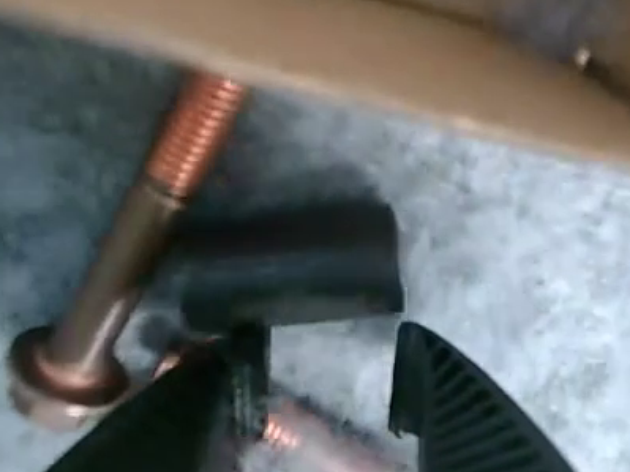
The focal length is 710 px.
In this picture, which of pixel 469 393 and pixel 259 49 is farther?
pixel 469 393

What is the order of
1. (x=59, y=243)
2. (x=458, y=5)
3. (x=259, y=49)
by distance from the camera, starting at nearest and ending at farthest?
(x=259, y=49) → (x=458, y=5) → (x=59, y=243)

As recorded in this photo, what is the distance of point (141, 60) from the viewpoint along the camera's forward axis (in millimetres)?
106

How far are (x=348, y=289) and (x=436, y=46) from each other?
0.038 metres

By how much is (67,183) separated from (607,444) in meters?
0.109

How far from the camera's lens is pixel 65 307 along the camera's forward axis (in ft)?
0.411

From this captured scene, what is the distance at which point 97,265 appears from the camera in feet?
0.365

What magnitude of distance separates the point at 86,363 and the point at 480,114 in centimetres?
8.2

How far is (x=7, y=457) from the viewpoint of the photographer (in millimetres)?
141

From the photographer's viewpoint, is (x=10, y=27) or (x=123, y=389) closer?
(x=10, y=27)

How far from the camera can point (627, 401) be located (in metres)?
0.132

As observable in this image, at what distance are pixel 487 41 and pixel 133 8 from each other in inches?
1.99

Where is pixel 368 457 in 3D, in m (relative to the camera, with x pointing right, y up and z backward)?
(0.010, -0.041, -0.132)

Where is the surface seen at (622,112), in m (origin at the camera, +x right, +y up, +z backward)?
(0.033, 0.013, -0.075)

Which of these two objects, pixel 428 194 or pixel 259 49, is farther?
pixel 428 194

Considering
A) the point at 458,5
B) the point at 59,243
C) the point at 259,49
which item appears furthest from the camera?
the point at 59,243

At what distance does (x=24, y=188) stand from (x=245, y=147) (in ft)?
0.120

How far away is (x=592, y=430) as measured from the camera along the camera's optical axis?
13.5 centimetres

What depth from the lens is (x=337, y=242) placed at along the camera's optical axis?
10.4 cm

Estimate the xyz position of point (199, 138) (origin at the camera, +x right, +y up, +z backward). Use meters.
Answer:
(-0.017, 0.014, -0.104)

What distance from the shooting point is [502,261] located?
0.120 metres

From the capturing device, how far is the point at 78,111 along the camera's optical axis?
110 mm
